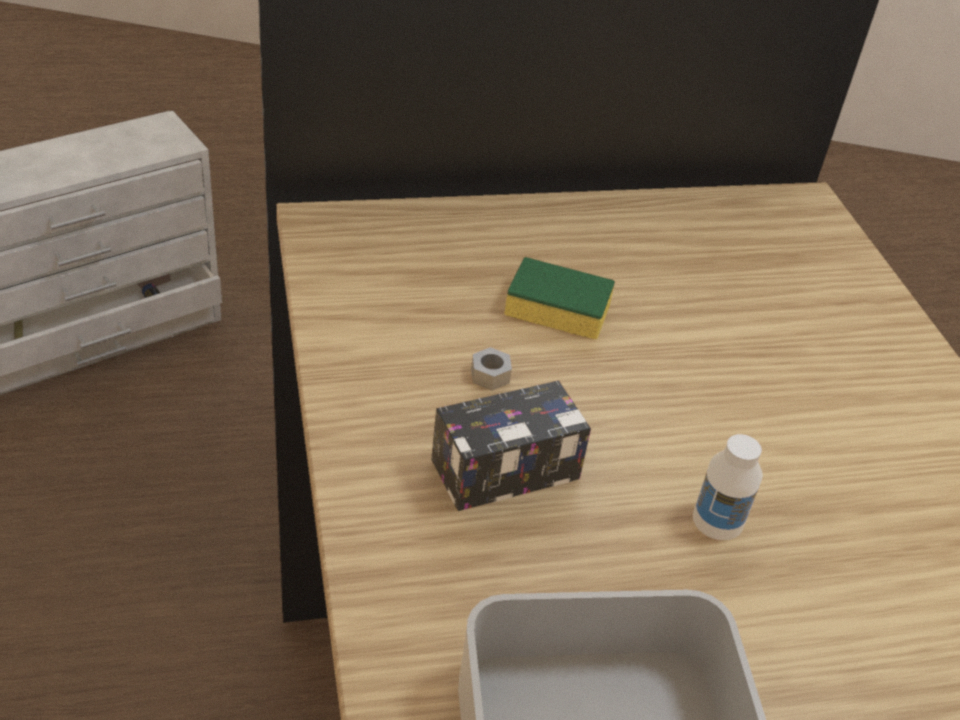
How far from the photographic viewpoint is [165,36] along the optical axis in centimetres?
356.8

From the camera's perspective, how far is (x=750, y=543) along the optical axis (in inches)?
40.96

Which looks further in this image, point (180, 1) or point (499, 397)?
point (180, 1)

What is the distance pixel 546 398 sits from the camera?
3.465 ft

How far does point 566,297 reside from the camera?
1.229m

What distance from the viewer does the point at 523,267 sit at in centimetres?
126.2

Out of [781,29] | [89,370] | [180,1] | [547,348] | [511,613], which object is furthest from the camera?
[180,1]

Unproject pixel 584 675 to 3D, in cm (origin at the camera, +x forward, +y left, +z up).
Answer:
(91.6, -8.4, -25.5)

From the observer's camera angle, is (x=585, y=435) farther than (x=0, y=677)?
No

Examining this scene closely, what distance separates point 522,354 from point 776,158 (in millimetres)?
548

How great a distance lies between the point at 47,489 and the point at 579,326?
136.6cm

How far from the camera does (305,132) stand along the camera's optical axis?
135.7 cm

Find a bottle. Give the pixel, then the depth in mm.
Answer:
(729, 489), 996 mm

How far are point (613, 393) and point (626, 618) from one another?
32.2 centimetres

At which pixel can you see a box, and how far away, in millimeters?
(509, 444), 1008 millimeters

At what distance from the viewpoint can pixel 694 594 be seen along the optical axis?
2.920ft

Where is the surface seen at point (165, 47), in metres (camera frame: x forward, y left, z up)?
(3.515, 0.975, 0.969)

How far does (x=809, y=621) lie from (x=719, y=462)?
0.156 metres

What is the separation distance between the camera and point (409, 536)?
3.312ft
